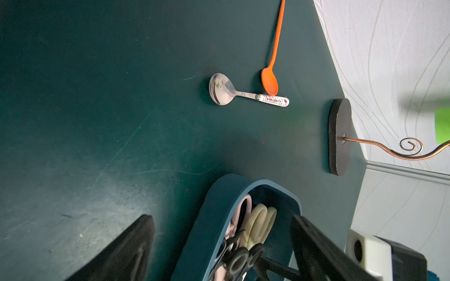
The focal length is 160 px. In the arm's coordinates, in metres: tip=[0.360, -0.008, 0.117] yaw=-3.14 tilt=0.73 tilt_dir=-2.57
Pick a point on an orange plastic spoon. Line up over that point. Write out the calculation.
Orange plastic spoon: at (268, 76)
Going straight down, the gripper lands at: (167, 176)
Offset right in the picture ≈ 0.159 m
Offset up in the picture ≈ 0.124 m
Picture right, in the arm's axes = (cos(yaw), sin(yaw)) = (cos(-3.14), sin(-3.14)) = (-1.000, -0.002)
Picture up, in the arm's axes = (-sin(yaw), cos(yaw)) = (0.002, -1.000)
Move = offset right · picture right + offset up · picture up = 0.159 · (-1.000, -0.002) + 0.124 · (0.002, -1.000) = (-0.159, -0.124) m
Target = tip + move = (0.360, -0.008) + (-0.159, -0.124) = (0.201, -0.132) m
Length of the move = √((-0.159)² + (-0.124)²) = 0.202 m
Lined up to begin with (within 0.02 m)? 0.202 ≥ 0.02, so no
